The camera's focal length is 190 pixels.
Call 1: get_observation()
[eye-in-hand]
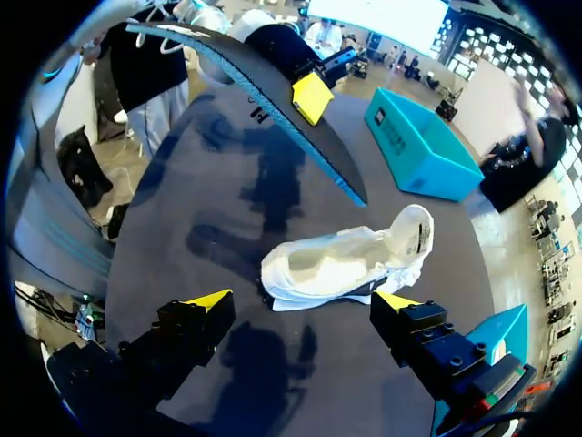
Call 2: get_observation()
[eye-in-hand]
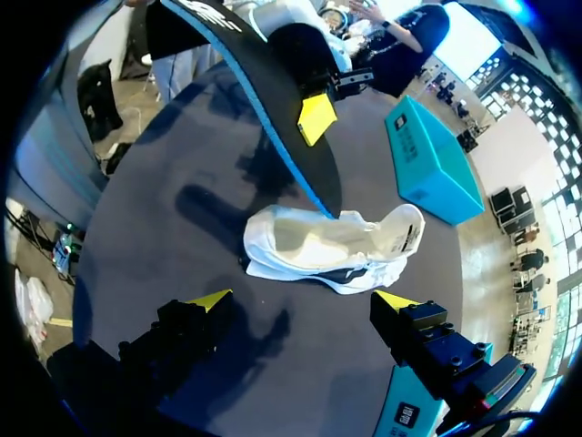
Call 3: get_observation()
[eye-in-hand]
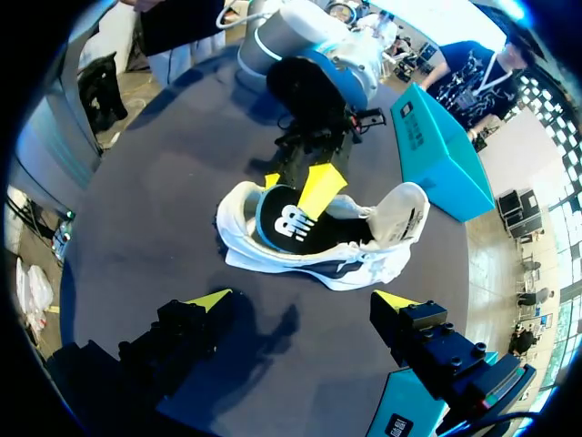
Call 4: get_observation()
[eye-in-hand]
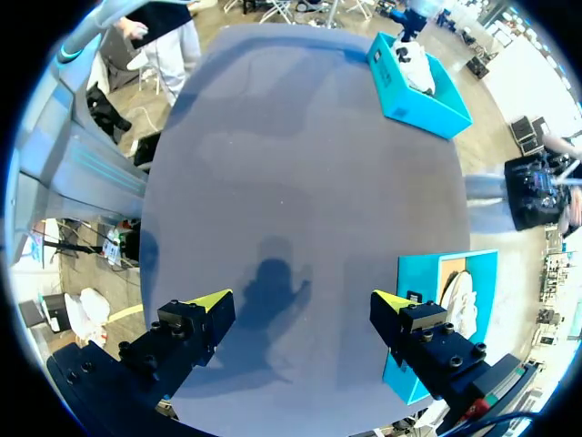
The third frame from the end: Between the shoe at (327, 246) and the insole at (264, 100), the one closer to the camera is the insole.
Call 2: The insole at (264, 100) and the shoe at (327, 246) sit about 245mm from each other.
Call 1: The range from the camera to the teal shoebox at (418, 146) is 361mm.
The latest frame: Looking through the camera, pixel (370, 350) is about 385mm away.
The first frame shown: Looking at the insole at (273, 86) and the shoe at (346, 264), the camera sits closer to the insole.
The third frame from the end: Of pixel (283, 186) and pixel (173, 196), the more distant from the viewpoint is pixel (283, 186).
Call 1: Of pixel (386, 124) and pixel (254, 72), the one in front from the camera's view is pixel (254, 72).
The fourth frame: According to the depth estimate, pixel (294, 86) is 451mm from the camera.
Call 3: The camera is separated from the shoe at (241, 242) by 177mm.
